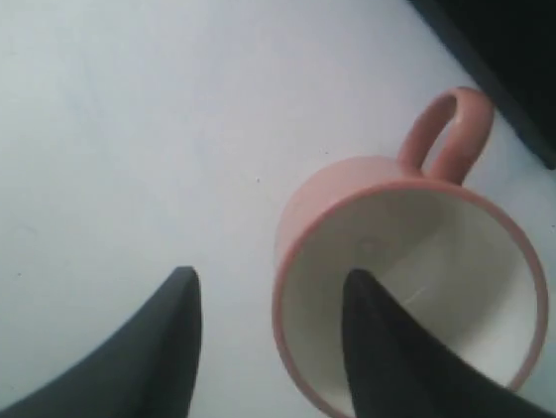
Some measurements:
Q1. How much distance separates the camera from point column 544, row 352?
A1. 22.8 cm.

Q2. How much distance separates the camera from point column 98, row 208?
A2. 23.3 cm.

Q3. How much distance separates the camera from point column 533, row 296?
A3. 15.0 cm.

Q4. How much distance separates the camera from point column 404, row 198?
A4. 22.0 cm.

